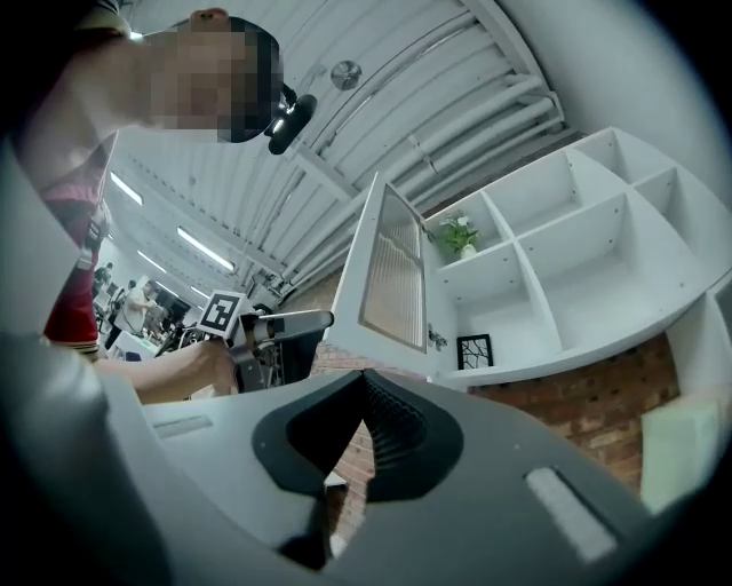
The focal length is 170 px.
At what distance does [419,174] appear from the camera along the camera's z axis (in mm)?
1075

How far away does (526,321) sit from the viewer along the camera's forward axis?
0.438 metres

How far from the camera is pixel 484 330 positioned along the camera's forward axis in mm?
535

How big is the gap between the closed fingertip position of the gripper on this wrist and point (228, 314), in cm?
19.6

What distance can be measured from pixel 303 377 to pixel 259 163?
84.97 inches

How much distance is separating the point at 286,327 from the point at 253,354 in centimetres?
5.4

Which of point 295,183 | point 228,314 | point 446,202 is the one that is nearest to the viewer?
point 228,314

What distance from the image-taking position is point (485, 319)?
21.66 inches

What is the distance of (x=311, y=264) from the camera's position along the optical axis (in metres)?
2.055

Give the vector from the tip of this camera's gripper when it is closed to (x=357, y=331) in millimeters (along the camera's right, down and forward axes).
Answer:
(-9, 15, 168)

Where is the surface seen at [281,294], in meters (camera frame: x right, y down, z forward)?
(-1.486, 0.093, 2.834)

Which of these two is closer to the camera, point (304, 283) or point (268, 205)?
point (268, 205)

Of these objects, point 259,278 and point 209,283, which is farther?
point 209,283

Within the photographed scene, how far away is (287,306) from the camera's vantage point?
2982 mm

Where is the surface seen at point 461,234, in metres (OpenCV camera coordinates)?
(0.389, -0.228, 0.645)

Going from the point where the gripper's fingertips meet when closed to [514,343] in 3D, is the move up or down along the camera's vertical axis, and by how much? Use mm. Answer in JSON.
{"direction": "down", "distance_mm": 121}

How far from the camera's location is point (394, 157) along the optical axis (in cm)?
130.8

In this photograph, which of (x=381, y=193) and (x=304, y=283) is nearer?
(x=381, y=193)

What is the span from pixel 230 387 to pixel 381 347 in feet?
0.799

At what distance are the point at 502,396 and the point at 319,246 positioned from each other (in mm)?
1960

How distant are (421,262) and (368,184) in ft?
4.616

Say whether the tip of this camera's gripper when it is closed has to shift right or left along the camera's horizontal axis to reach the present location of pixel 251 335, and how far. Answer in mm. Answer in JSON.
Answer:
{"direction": "left", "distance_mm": 141}

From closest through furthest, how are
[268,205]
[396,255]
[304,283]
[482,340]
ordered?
1. [396,255]
2. [482,340]
3. [268,205]
4. [304,283]

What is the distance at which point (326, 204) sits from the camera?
1.792m

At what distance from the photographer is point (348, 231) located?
159.4cm

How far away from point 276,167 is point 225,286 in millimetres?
3514

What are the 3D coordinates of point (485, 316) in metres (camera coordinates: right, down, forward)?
(0.432, 0.099, 0.556)
